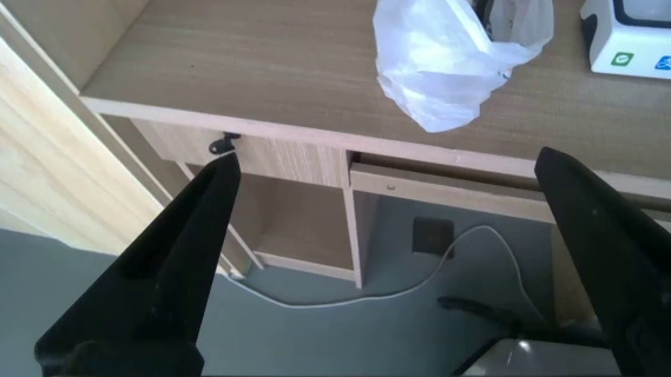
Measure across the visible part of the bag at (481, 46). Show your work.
Actual span ≈ 16.9 cm
Opposite edges: (377, 46), (543, 46)
Span in the image = 543 - 377 = 166 px
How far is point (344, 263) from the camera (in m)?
0.969
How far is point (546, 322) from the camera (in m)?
0.981
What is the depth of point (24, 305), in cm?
112.3
